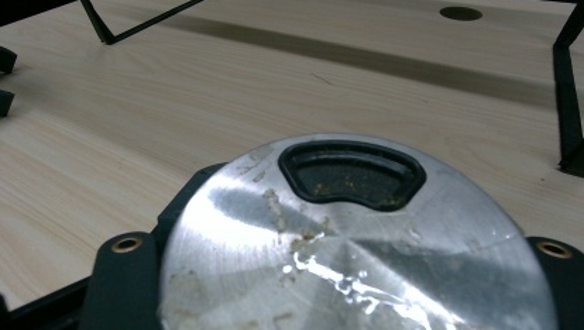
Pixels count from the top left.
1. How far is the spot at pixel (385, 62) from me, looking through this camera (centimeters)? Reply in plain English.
The estimated depth of the spot at pixel (385, 62) from the camera is 30.4 cm.
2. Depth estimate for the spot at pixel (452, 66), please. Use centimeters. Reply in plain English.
The spot at pixel (452, 66) appears at a camera distance of 29.3 cm.
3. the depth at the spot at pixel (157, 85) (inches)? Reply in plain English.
In camera coordinates, the spot at pixel (157, 85) has a depth of 11.5 in.
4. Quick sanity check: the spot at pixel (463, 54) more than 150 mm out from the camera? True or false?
true
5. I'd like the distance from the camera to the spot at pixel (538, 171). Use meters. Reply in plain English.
The spot at pixel (538, 171) is at a depth of 0.197 m.
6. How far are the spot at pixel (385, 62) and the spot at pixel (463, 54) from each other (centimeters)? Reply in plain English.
Measured in 3D, the distance from the spot at pixel (385, 62) to the spot at pixel (463, 54) is 8.2 cm.
